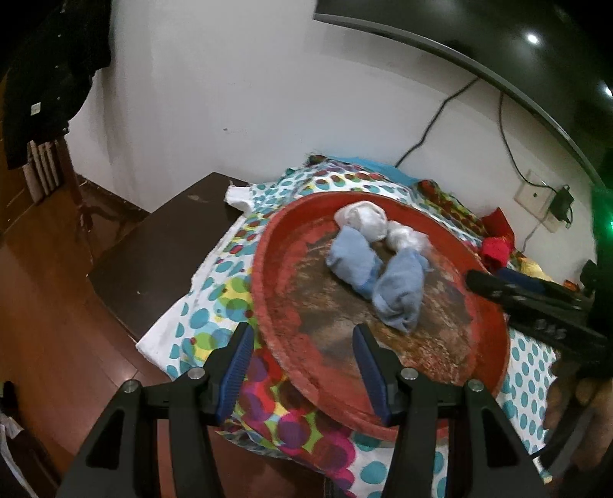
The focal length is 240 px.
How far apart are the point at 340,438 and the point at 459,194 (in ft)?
1.68

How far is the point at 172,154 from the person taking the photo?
2.291 ft

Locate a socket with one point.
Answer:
(536, 195)

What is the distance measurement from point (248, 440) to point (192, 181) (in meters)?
0.80

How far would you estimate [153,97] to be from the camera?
554 millimetres

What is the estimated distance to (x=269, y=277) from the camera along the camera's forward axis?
24.4cm

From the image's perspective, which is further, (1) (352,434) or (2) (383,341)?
(2) (383,341)

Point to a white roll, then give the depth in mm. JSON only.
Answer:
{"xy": [360, 220], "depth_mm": 258}

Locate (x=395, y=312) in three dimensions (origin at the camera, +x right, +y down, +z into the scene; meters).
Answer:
(0.093, 0.051, 0.220)

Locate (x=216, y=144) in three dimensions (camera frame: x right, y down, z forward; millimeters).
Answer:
(-254, -349, 605)

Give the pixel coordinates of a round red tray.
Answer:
[267,290]

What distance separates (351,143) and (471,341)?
0.45 metres

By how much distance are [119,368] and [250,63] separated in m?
1.15

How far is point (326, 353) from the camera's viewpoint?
20.2 cm

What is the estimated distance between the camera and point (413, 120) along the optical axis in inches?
14.77

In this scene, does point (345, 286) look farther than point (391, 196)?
No

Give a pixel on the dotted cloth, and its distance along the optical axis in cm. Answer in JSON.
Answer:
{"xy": [215, 302], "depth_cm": 21.9}

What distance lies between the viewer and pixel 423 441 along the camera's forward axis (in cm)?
4.2

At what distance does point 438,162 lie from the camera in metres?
0.41

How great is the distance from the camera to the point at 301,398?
0.17m

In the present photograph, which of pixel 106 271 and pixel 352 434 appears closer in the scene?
pixel 352 434
